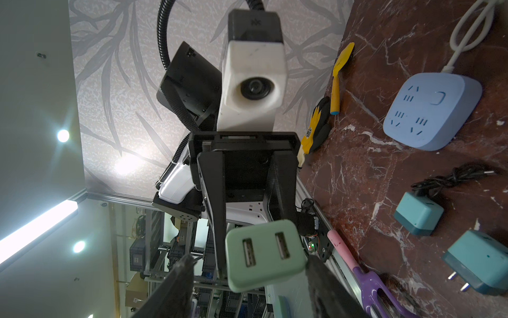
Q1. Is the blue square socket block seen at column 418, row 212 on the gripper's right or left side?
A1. Going by the photo, right.

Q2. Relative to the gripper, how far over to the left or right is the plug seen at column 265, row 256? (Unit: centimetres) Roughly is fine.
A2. That's 1 cm to the right.

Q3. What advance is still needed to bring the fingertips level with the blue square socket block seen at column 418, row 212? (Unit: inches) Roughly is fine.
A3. About 5 in.

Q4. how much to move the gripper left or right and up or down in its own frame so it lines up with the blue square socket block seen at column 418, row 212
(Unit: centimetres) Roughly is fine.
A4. It's 24 cm to the right and 8 cm down.

